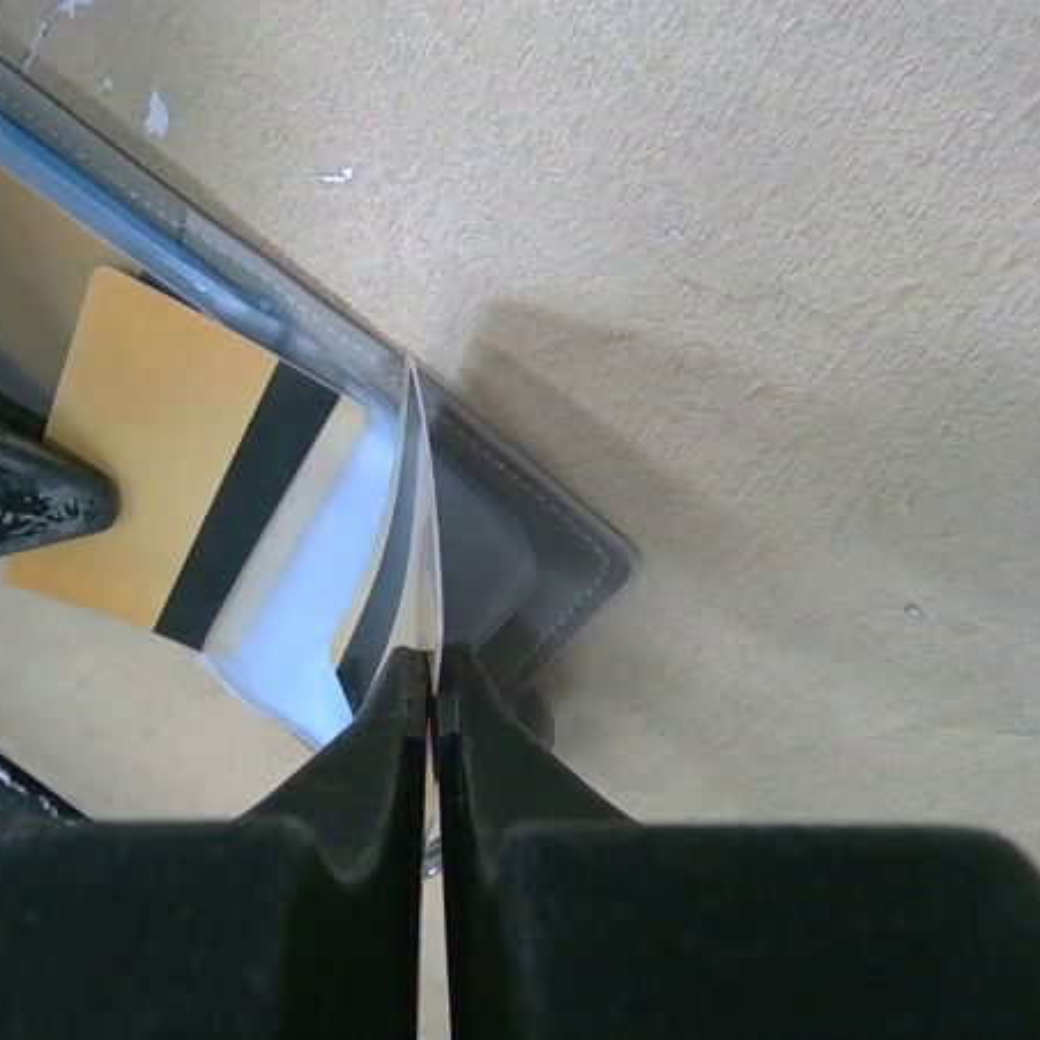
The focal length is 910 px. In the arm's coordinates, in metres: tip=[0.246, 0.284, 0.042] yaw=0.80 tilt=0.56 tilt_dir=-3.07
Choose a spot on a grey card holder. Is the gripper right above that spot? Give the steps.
Grey card holder: at (534, 562)
Going straight down, the gripper lands at: (502, 574)
Offset right in the picture ≈ 0.006 m
Offset up in the picture ≈ 0.003 m
Picture right, in the arm's axes = (cos(yaw), sin(yaw)) = (cos(0.80), sin(0.80)) = (0.697, 0.717)
Picture up, in the arm's axes = (-sin(yaw), cos(yaw)) = (-0.717, 0.697)
Move = offset right × picture right + offset up × picture up = 0.006 × (0.697, 0.717) + 0.003 × (-0.717, 0.697) = (0.002, 0.006) m
Goal = tip + move = (0.246, 0.284) + (0.002, 0.006) = (0.248, 0.290) m
Distance to move = √(0.002² + 0.006²) = 0.006 m
Lined up (within 0.02 m)? 0.006 < 0.02, so yes
